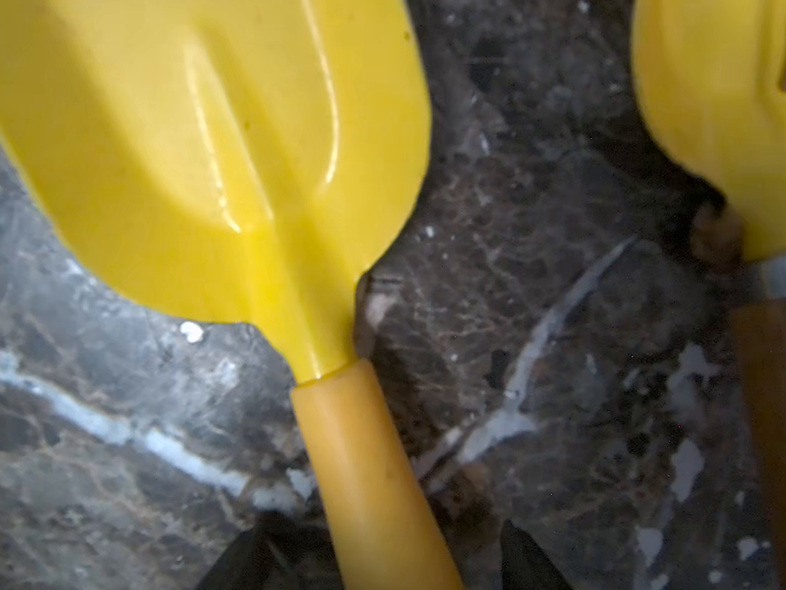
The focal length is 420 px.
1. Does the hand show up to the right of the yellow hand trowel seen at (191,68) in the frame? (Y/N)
Y
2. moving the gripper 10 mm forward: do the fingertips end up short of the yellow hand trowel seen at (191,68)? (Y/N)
Y
